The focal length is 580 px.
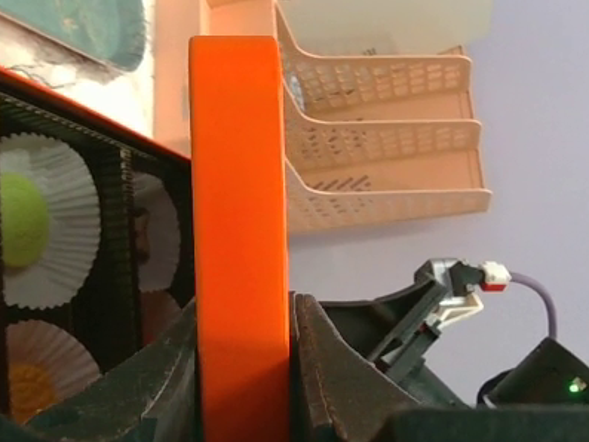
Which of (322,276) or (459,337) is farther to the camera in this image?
(322,276)

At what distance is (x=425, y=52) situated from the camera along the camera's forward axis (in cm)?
73.9

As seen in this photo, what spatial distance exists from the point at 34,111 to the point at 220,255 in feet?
0.58

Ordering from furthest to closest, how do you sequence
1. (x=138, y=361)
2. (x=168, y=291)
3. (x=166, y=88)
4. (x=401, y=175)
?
(x=401, y=175) > (x=166, y=88) > (x=168, y=291) > (x=138, y=361)

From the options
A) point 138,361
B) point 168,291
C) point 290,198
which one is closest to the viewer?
point 138,361

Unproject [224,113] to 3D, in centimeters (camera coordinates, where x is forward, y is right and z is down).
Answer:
(10.0, -1.2, -1.8)

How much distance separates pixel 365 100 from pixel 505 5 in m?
0.25

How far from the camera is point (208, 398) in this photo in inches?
3.86

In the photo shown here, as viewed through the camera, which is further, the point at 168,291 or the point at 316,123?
the point at 316,123

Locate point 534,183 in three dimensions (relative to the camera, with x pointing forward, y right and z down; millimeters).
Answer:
(732, 300, -47)

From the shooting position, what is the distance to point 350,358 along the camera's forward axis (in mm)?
97

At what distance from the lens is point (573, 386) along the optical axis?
1.164 ft

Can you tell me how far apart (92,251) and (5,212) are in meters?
0.05

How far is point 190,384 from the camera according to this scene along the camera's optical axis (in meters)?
0.09

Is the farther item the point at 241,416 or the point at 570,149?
the point at 570,149

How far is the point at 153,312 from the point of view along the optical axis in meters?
0.36

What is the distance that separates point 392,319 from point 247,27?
1.046 feet

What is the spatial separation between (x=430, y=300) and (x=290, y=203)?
0.973 feet

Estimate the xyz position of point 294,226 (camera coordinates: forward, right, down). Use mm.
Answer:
(723, 0, 7)

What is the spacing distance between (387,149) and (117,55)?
384 mm

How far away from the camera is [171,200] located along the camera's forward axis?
0.37 meters

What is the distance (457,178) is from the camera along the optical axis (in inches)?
28.20

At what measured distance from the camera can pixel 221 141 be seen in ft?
0.33
